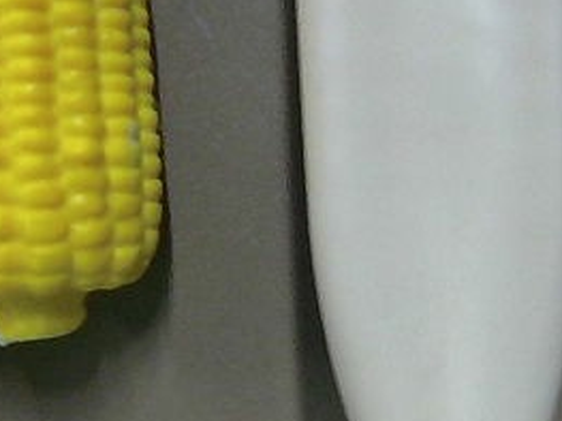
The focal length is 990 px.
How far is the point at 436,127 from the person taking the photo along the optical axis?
0.121 m

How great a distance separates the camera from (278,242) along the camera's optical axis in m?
0.212

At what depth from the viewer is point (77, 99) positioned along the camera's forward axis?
0.589ft

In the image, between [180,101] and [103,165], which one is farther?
[180,101]

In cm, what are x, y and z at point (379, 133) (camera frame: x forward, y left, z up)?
(12.3, -1.2, 1.0)

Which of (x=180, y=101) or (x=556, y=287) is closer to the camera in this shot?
(x=556, y=287)

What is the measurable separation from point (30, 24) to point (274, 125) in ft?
0.182

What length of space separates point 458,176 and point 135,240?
0.085 m

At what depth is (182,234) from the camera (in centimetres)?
21.6

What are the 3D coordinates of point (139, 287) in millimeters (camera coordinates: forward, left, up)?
(219, 31, -17)

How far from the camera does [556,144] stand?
0.124m

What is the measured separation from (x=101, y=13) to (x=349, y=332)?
8.7 centimetres

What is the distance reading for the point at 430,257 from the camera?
12.1cm

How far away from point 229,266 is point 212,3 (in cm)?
5.5

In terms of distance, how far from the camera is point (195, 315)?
0.712ft

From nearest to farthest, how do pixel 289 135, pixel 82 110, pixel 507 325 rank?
pixel 507 325 → pixel 82 110 → pixel 289 135

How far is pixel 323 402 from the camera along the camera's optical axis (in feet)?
0.698

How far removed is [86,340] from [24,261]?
1.92 inches

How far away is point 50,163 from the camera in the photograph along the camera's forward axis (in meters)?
0.177

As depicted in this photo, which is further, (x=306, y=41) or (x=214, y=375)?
(x=214, y=375)

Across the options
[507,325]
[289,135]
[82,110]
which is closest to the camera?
[507,325]

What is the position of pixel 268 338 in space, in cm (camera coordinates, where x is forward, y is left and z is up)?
(21.4, 0.3, -2.8)

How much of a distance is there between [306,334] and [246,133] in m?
0.045
